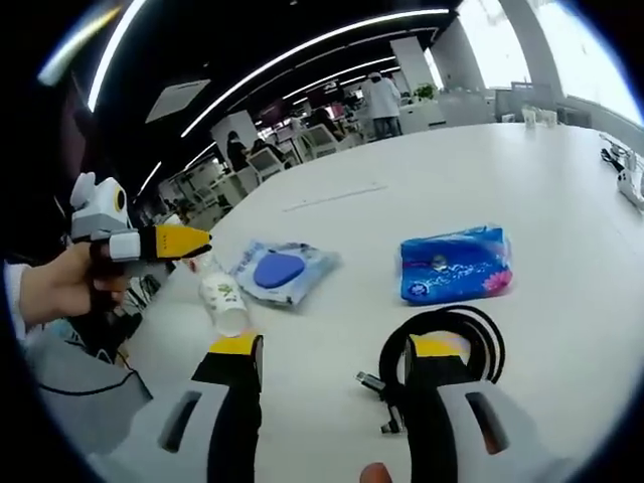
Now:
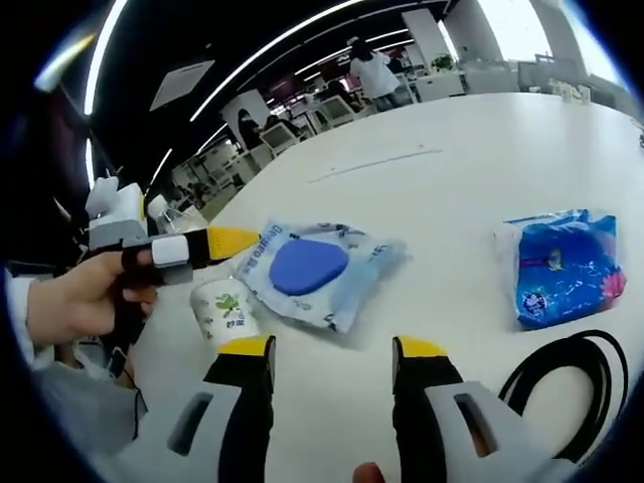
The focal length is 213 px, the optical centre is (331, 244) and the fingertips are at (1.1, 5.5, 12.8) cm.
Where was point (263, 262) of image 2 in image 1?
[249, 268]
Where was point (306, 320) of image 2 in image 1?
[274, 299]
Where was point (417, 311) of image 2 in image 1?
[340, 294]
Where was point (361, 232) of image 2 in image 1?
[315, 248]
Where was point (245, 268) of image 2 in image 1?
[235, 272]
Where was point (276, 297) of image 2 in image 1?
[257, 289]
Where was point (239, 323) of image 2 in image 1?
[234, 300]
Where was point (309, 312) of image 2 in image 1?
[277, 295]
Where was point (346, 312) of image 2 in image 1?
[298, 293]
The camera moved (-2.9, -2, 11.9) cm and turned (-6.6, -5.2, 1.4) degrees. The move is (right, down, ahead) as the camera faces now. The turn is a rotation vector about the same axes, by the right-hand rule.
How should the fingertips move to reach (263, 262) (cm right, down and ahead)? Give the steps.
Same point in image 1: (249, 268)
Lens distortion: too large to triangulate
Estimated depth ≈ 29.0 cm
Right of the camera ≈ -9.7 cm
Down from the camera ≈ 2.5 cm
From the fingertips = (right, down, depth) - fingertips = (-9.7, 2.5, 29.0) - (1.1, 5.5, 12.8) = (-10.8, -3.0, 16.2) cm
Between the fingers? no
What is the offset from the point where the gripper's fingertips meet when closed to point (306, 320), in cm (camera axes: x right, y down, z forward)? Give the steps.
Same point in image 1: (274, 299)
Lens distortion: small
Without the rotation = (274, 299) rotated by (6.6, 5.2, -1.4) degrees = (296, 274)
Parallax in y = 274 - 320 = -46 px
Pixels from centre = 274 - 244 = 30 px
Depth = (focal length × move down - pixels from centre × move ahead) / parallax = (213 × (-2) - 30 × 11.9) / (-46) = (-426 - 357) / (-46) = -783 / (-46) = 17.0 cm
Right of the camera ≈ -2.1 cm
Down from the camera ≈ 6.4 cm
From the fingertips = (right, down, depth) - fingertips = (-2.1, 6.4, 17.0) - (1.1, 5.5, 12.8) = (-3.2, 0.9, 4.2) cm
Between the fingers? no
